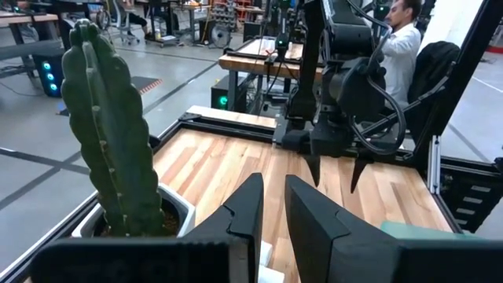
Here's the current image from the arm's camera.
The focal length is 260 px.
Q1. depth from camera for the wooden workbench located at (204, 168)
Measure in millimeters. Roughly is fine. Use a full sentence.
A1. The z-distance from the camera to the wooden workbench located at (204, 168) is 658 mm.

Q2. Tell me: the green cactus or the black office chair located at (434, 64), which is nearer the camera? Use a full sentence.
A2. Of the green cactus and the black office chair located at (434, 64), the shallower in depth is the green cactus.

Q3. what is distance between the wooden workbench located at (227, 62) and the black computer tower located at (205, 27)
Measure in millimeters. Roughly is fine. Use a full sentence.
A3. The distance separating the wooden workbench located at (227, 62) and the black computer tower located at (205, 27) is roughly 4621 mm.

